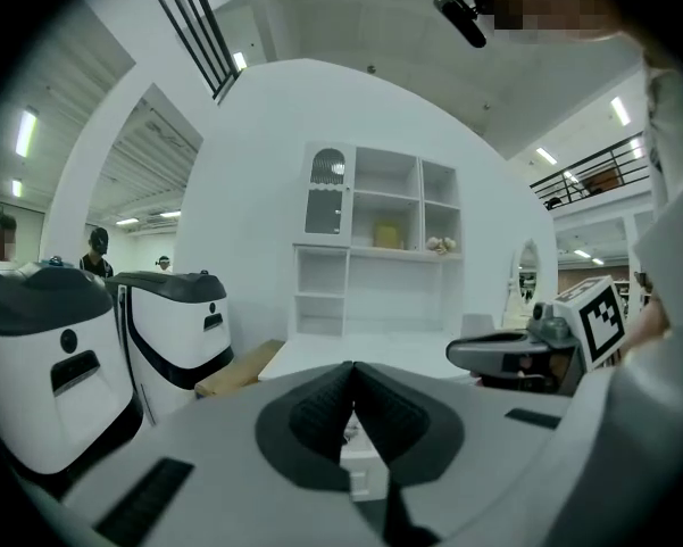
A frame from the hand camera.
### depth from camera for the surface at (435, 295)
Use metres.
1.106 metres.

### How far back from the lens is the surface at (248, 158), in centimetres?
Estimated at 113.4 centimetres.

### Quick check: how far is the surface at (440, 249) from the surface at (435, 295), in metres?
roughly 0.395 metres

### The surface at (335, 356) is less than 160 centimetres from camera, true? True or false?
true

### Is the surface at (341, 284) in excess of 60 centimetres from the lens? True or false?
true

